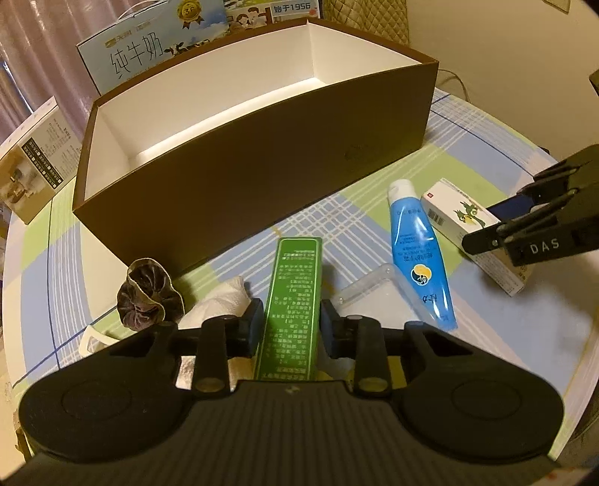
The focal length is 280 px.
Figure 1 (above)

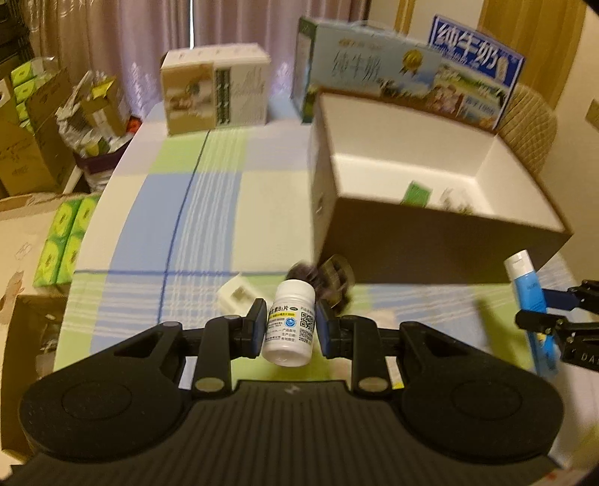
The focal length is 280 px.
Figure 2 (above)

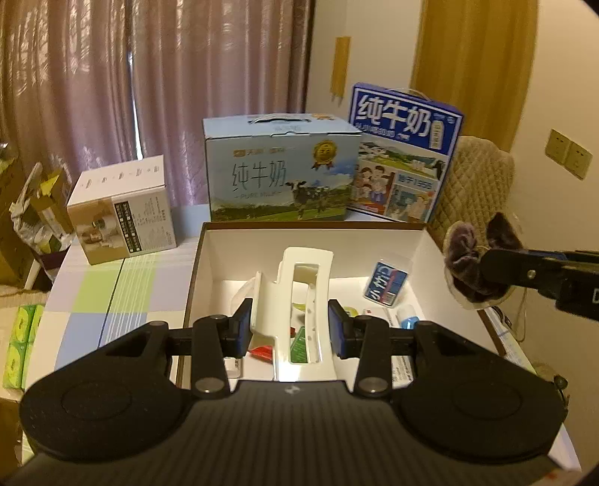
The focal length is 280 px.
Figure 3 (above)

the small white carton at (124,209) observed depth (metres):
0.390
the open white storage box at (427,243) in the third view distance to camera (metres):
0.405
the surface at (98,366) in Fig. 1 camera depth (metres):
0.057
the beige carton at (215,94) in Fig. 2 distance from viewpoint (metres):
0.408
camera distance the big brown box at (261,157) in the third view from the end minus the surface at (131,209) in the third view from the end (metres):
0.030
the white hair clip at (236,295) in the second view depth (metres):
0.248
